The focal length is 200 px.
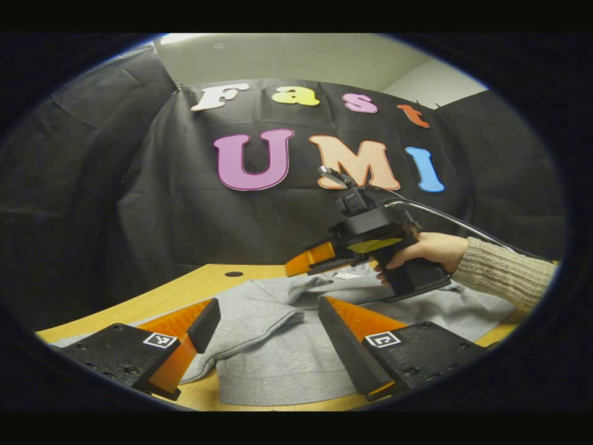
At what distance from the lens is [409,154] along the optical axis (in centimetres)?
71.2

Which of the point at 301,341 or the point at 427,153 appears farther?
the point at 427,153

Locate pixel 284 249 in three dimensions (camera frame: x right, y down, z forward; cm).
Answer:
(-4.1, 10.6, 68.0)

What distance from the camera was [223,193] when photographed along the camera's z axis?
65.4cm

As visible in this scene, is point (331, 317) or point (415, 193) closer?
point (331, 317)

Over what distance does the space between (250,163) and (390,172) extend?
0.557m

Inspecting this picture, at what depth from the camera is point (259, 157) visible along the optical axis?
67.6 centimetres

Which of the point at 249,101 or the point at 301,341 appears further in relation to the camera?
the point at 249,101

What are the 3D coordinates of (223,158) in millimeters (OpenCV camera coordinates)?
(-261, -269, 652)

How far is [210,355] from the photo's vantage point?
0.436 feet

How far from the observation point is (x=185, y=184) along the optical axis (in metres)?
0.631

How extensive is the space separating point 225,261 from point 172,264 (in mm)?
213

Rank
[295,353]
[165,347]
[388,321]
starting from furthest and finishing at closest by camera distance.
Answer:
1. [295,353]
2. [388,321]
3. [165,347]

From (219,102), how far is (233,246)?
0.708 meters

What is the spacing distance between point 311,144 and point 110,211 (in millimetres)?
845

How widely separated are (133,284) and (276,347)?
76.0cm

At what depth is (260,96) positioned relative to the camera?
69.8cm

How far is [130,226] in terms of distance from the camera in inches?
22.63

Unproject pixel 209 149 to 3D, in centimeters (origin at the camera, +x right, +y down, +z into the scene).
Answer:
(-32.4, -32.1, 65.1)

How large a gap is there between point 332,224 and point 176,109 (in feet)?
2.938

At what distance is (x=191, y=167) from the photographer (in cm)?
63.7

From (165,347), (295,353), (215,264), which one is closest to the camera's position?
(165,347)

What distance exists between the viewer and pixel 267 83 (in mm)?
709
